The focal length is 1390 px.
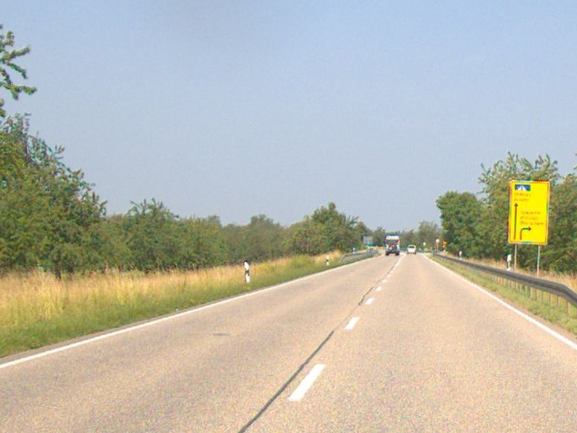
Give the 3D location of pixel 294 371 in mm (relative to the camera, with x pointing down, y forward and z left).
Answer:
(1792, 17032, -76)

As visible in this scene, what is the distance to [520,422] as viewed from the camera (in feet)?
39.9

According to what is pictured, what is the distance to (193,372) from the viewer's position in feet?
55.0

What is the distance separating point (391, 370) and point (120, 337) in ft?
22.3

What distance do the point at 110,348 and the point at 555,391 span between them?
774 centimetres

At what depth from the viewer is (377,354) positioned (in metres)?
19.4

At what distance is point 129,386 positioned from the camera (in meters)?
15.0

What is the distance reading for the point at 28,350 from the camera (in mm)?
20027

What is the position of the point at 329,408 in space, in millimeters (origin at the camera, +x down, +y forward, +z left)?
(1745, 13325, -393)

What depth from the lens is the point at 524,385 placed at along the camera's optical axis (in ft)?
50.4

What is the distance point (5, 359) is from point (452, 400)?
6773 mm

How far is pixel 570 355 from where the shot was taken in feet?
65.0

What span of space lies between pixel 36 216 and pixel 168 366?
61462 millimetres

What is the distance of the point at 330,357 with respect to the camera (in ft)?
62.6

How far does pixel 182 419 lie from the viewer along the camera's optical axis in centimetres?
1231

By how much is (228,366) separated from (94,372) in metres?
1.75

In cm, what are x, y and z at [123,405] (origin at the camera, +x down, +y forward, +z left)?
(170, 1333, 153)
